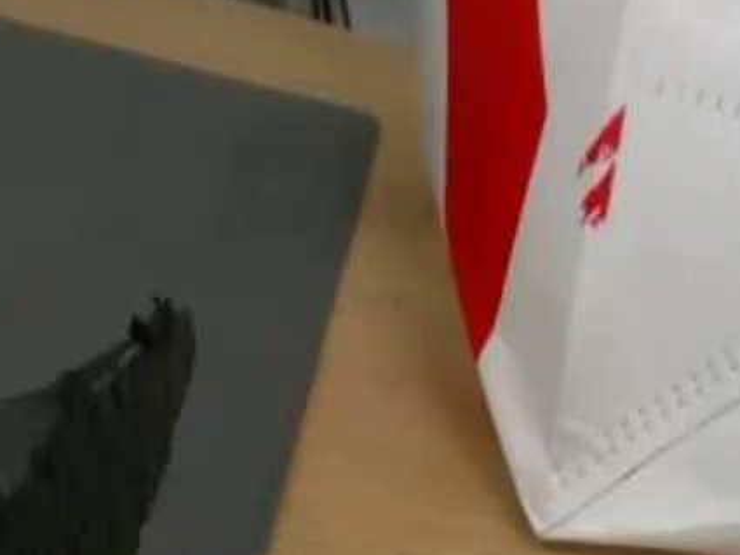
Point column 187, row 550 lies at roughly 20.4 centimeters from the camera.
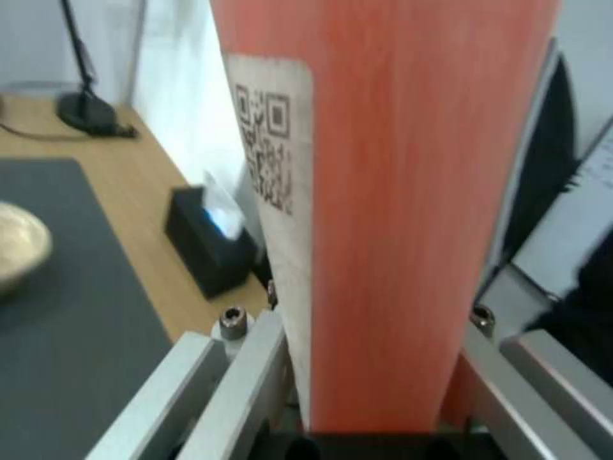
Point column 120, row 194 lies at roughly 72.5 centimeters from the camera.
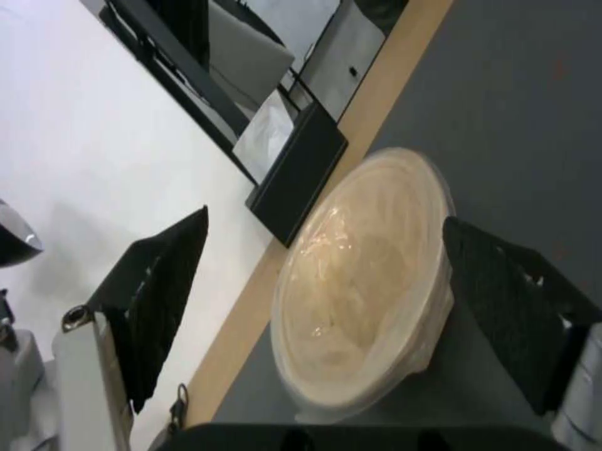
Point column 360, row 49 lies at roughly 295.3 centimeters from the camera.
